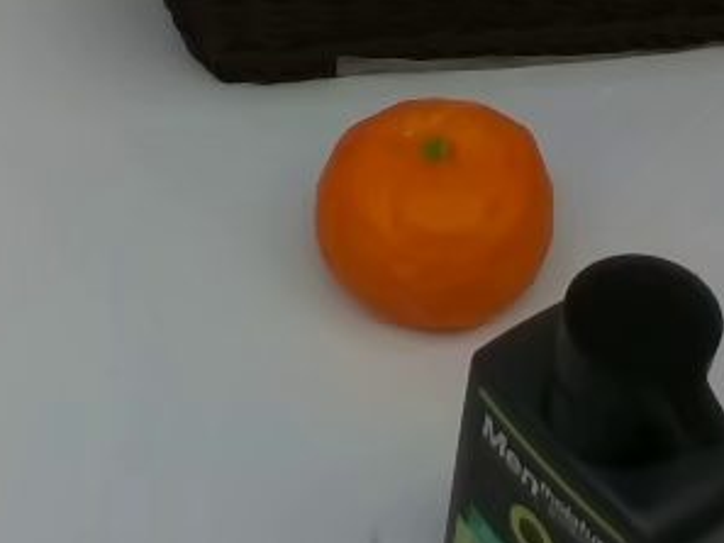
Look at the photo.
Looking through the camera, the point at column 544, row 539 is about 34.4 cm away.
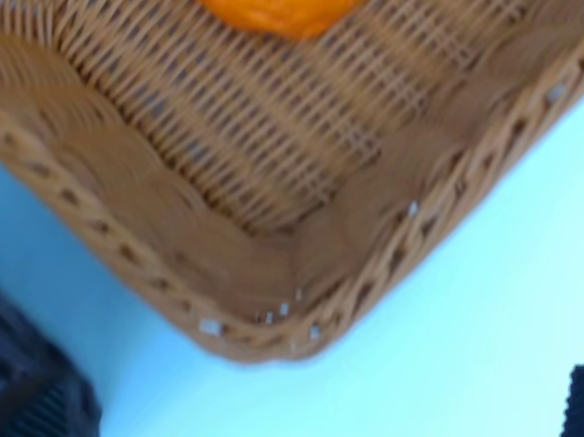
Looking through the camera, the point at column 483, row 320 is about 28.1 cm away.
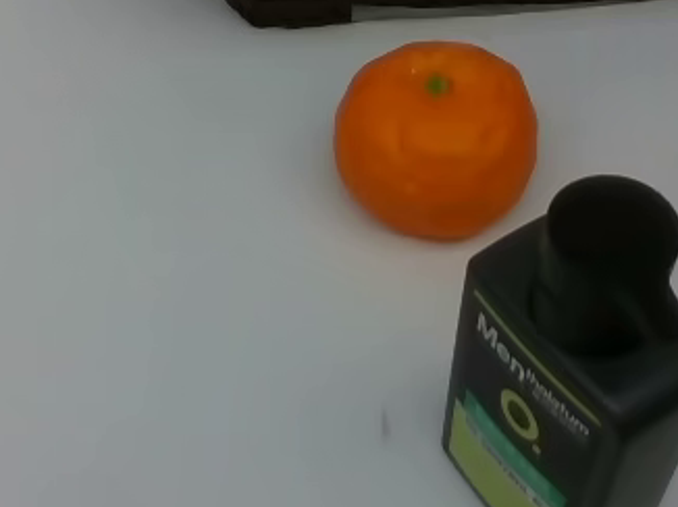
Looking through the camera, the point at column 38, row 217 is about 47.0 cm away.
